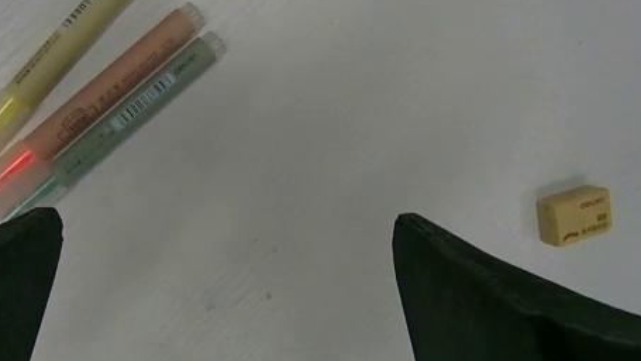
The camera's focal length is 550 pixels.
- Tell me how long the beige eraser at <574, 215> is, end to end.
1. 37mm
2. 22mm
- 1
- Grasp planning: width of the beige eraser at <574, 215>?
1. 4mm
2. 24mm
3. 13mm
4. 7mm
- 2
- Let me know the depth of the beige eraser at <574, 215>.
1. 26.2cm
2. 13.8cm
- 1
